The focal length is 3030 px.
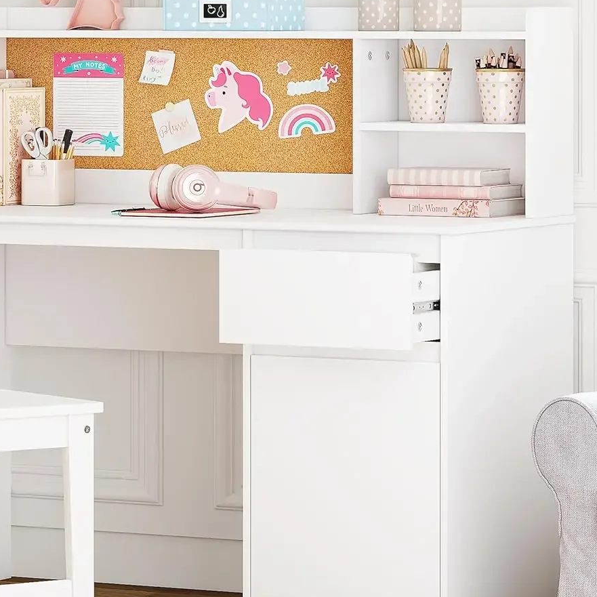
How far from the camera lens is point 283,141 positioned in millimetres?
6382

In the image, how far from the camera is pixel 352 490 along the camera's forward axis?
5653 millimetres

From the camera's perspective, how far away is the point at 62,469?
6055 mm

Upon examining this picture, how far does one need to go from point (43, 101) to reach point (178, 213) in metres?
0.80

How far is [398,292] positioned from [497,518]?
65cm

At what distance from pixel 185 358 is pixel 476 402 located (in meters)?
1.10

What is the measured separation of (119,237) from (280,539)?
2.15ft

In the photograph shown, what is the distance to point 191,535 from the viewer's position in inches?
260

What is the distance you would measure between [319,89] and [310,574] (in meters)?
1.14

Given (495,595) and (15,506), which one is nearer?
(495,595)

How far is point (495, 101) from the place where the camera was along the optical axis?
599 cm

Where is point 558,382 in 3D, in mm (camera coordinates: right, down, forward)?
(516, 167, 6026)

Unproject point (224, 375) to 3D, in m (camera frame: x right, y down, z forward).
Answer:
(-0.16, 0.17, 6.52)

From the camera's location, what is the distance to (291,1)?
20.2ft

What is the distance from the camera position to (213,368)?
6.54 metres

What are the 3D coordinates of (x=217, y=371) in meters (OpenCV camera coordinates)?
(-0.18, 0.16, 6.53)

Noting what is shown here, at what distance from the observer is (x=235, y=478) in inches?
257

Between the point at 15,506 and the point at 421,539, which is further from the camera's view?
the point at 15,506

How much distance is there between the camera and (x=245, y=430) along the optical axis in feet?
18.9

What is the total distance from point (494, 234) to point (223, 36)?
845mm
